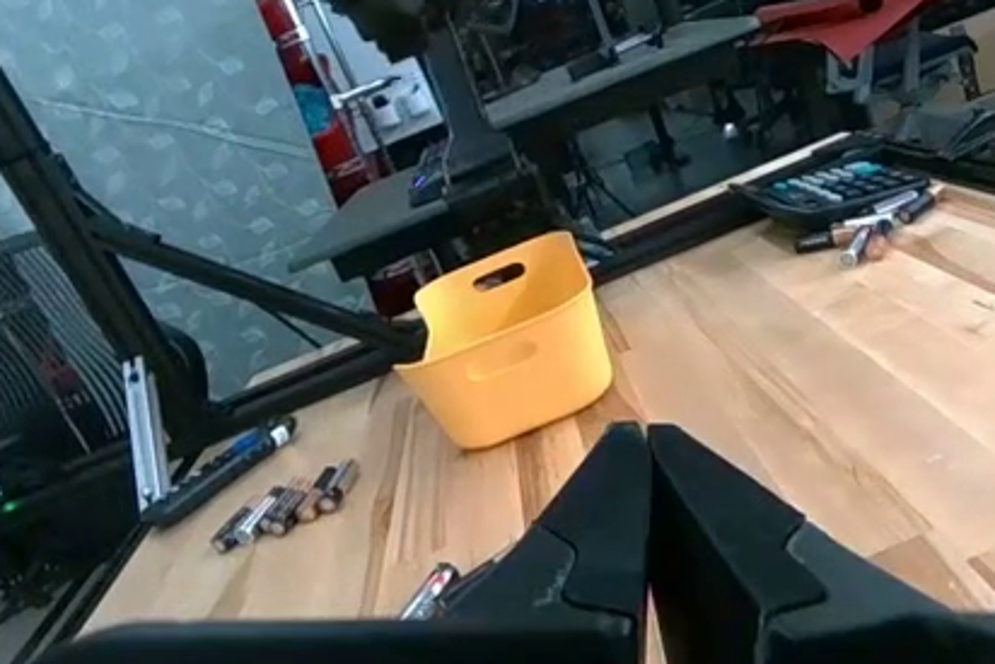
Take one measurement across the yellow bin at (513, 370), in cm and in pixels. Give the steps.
True span ≈ 13.0 cm
Opposite edges: (408, 385), (595, 307)
Span in pixels = √((595 - 408)² + (385 - 307)²) = 203 px
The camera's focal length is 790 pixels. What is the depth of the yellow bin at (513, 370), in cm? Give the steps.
Distance from the camera = focal length · true span / span in pixels = 790 · 13.0 / 203 = 50.6 cm
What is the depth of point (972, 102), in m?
3.39
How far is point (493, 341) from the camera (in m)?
0.50
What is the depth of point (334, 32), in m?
2.55
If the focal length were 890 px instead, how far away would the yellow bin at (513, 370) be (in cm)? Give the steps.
Distance from the camera = focal length · true span / span in pixels = 890 · 13.0 / 203 = 57.0 cm
